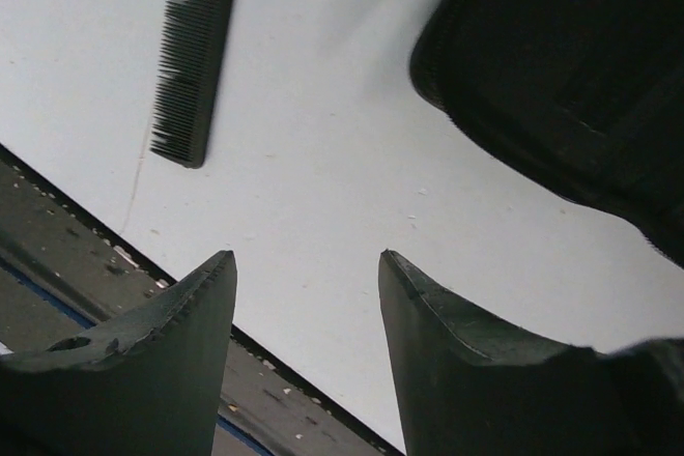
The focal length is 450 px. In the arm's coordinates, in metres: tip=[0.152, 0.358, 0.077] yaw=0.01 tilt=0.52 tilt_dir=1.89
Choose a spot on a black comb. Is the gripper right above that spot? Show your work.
Black comb: pixel (199, 15)
Spot straight below the gripper: (331, 195)
Offset right in the image ≈ -0.055 m
Offset up in the image ≈ 0.078 m
Image right, in the arm's axes = (cos(yaw), sin(yaw)) = (cos(0.01), sin(0.01)) = (1.000, 0.010)
Image up, in the arm's axes = (-sin(yaw), cos(yaw)) = (-0.010, 1.000)
Move = offset right * image right + offset up * image up = -0.055 * (1.000, 0.010) + 0.078 * (-0.010, 1.000) = (-0.056, 0.077) m
Goal = tip + move = (0.152, 0.358) + (-0.056, 0.077) = (0.096, 0.435) m
Distance to move = sqrt((-0.056)^2 + 0.077^2) = 0.095 m
Lined up (within 0.02 m)? 0.095 >= 0.02, so no
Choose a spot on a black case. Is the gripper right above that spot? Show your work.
Black case: pixel (577, 59)
Spot straight below the gripper: (331, 195)
Offset right in the image ≈ 0.090 m
Offset up in the image ≈ 0.062 m
Image right, in the arm's axes = (cos(yaw), sin(yaw)) = (cos(0.01), sin(0.01)) = (1.000, 0.010)
Image up, in the arm's axes = (-sin(yaw), cos(yaw)) = (-0.010, 1.000)
Move = offset right * image right + offset up * image up = 0.090 * (1.000, 0.010) + 0.062 * (-0.010, 1.000) = (0.089, 0.063) m
Goal = tip + move = (0.152, 0.358) + (0.089, 0.063) = (0.241, 0.421) m
Distance to move = sqrt(0.089^2 + 0.063^2) = 0.109 m
Lined up (within 0.02 m)? 0.109 >= 0.02, so no
